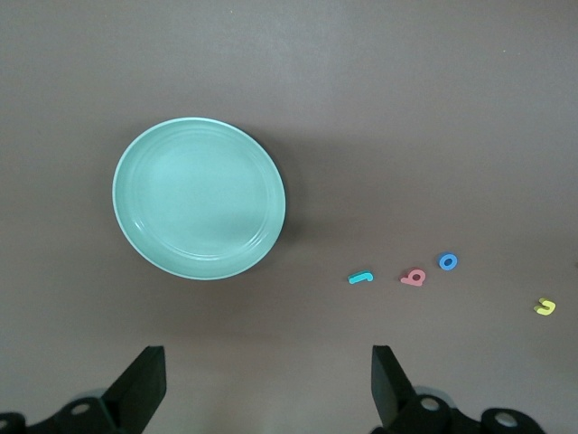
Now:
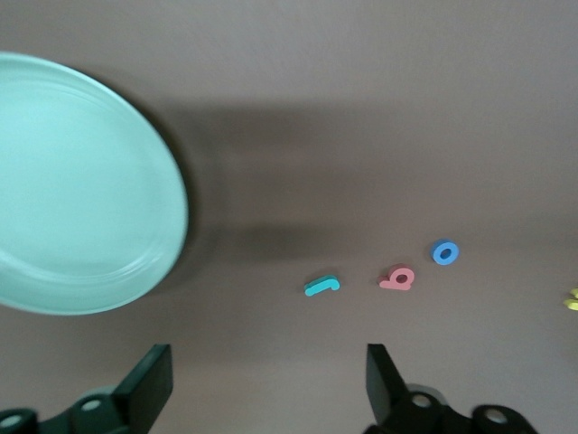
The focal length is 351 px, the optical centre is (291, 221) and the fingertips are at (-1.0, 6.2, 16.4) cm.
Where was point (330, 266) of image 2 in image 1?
[367, 262]
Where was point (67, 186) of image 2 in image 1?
[206, 192]
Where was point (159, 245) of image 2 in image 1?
[261, 232]
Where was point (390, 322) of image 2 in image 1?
[406, 311]
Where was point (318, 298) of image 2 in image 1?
[357, 286]
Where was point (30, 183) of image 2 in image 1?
[184, 190]
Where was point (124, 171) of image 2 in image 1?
[244, 182]
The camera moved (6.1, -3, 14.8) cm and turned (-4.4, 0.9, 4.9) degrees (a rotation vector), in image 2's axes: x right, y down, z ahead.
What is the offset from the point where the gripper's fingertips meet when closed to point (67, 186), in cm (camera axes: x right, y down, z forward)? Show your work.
Same point in image 1: (206, 192)
Lens distortion: small
Corrected for the turn = (206, 192) rotated by (4.4, -0.9, -4.9) degrees = (196, 172)
Disparity in x = 196 − 67 = 129 px
Pixels from centre = 196 − 291 = -95 px
Depth = (focal length × move right − pixels from centre × move ahead) / disparity = (351 × 6.1 − (-95) × 14.8) / 129 = (2141.1 − (-1406)) / 129 = 3547.1 / 129 = 27.5 cm
Right of the camera ≈ -17.8 cm
Down from the camera ≈ -2.7 cm
From the fingertips = (right, down, depth) − fingertips = (-17.8, -2.7, 27.5) − (-1.0, 6.2, 16.4) = (-16.8, -8.9, 11.1) cm
Would closing now pinch that exact spot? no
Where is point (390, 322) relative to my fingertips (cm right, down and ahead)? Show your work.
Same point in image 1: (406, 311)
Lens distortion: small
Corrected for the turn = (406, 311) rotated by (4.4, -0.9, -4.9) degrees = (404, 273)
Disparity in y = 273 − 322 = -49 px
Pixels from centre = 273 − 221 = 52 px
Depth = (focal length × move down − pixels from centre × move ahead) / disparity = (351 × (-3) − 52 × 14.8) / (-49) = (-1053 − 769.6) / (-49) = -1822.6 / (-49) = 37.2 cm
Right of the camera = (x − centre x) × depth / focal length = (390 − 291) × 37.2 / 351 = 10.5 cm
Down from the camera = (y − centre y) × depth / focal length = (322 − 221) × 37.2 / 351 = 10.7 cm
From the fingertips = (right, down, depth) − fingertips = (10.5, 10.7, 37.2) − (-1.0, 6.2, 16.4) = (11.5, 4.5, 20.8) cm
Would closing now pinch that exact spot? no
